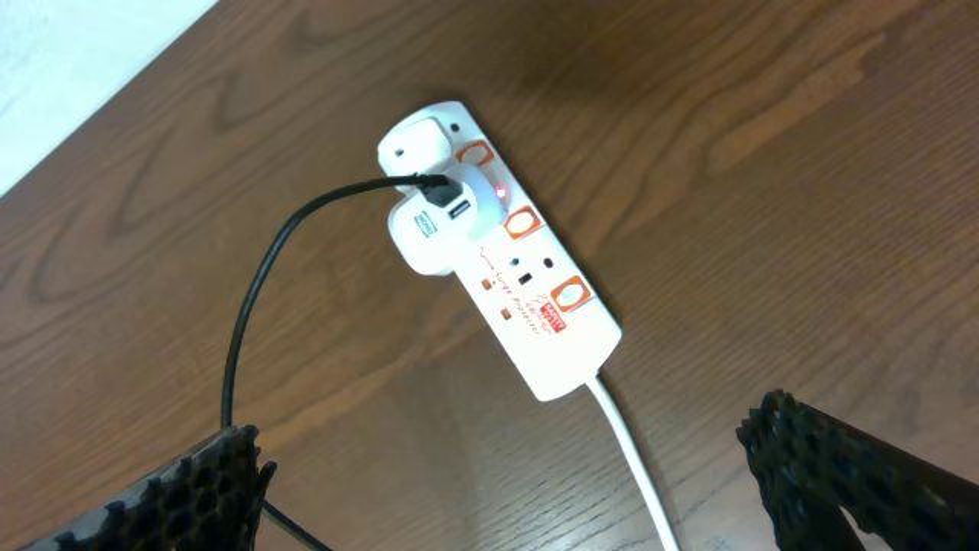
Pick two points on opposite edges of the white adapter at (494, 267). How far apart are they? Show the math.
Actual size ~ 20.4 cm
Edges: (394, 126), (578, 384)
Apparent size = sqrt((578 - 394)**2 + (384 - 126)**2) = 317 px
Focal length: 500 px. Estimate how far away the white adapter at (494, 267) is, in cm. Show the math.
Depth = focal length * actual size / apparent size = 500 * 20.4 / 317 = 32.2 cm
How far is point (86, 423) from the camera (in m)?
0.42
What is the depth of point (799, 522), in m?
0.08
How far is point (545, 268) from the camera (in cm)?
30.4
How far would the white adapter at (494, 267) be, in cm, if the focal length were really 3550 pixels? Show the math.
Depth = focal length * actual size / apparent size = 3550 * 20.4 / 317 = 228.5 cm
